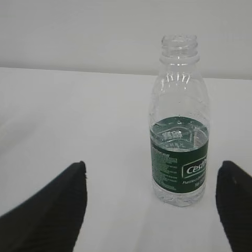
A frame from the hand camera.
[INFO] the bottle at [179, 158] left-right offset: right: 3 centimeters
